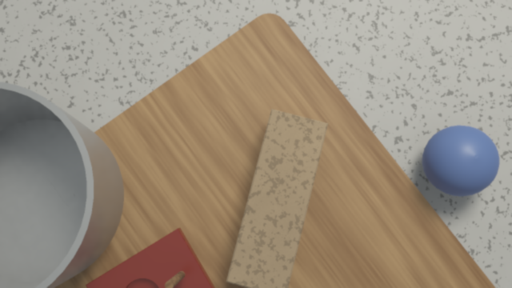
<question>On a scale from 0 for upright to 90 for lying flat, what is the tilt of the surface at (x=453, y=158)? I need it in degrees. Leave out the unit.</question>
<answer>56</answer>
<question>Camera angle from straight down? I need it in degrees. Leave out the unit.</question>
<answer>8</answer>
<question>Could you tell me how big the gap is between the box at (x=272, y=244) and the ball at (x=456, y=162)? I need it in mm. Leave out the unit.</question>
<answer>62</answer>
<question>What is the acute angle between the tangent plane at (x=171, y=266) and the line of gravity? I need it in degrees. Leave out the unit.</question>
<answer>90</answer>
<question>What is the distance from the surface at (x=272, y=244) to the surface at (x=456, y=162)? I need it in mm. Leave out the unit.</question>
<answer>113</answer>
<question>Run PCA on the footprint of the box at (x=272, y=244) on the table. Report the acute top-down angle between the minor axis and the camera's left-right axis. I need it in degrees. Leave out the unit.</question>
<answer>14</answer>
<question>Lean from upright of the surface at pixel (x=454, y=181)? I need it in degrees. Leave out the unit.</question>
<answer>38</answer>
